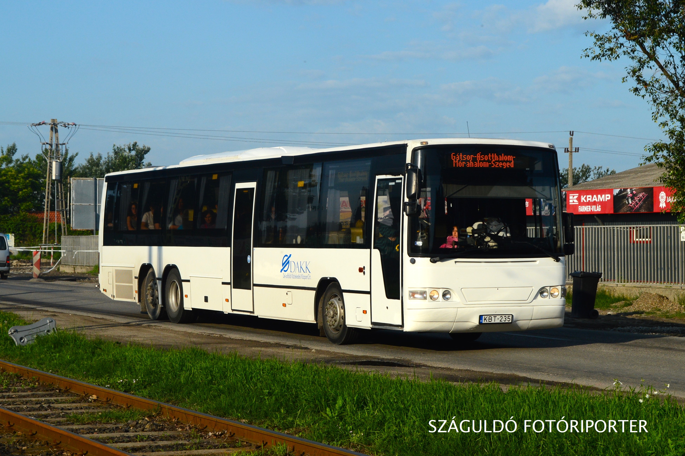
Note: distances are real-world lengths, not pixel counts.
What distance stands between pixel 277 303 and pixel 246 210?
1985 millimetres

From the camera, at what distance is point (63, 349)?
12533 millimetres

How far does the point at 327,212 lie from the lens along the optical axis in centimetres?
1410

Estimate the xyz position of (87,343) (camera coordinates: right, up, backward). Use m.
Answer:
(-3.82, -1.72, -12.85)

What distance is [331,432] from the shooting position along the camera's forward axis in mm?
6942

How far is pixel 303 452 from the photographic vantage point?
6440mm

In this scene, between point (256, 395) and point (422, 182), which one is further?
point (422, 182)

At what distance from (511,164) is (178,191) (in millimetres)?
8088

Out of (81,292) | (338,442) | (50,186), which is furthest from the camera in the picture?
(50,186)

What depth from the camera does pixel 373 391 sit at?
320 inches

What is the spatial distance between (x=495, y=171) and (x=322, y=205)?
3.13 meters

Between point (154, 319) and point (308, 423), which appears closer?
point (308, 423)

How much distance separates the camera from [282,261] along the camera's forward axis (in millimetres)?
15064

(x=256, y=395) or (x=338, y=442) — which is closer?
(x=338, y=442)

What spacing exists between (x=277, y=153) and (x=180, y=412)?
861 centimetres

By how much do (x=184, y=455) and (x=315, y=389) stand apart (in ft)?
6.25

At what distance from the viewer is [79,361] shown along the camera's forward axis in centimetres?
1138

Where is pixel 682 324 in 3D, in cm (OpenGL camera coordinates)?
(757, -215, -1898)

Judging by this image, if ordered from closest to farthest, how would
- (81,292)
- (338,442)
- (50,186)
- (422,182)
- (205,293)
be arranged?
(338,442) → (422,182) → (205,293) → (81,292) → (50,186)

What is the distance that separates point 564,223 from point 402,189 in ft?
8.52

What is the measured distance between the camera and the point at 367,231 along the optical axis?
13162 millimetres

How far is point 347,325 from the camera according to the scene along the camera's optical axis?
44.5 ft

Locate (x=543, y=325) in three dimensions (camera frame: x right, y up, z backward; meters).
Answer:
(3.04, -1.47, -12.92)
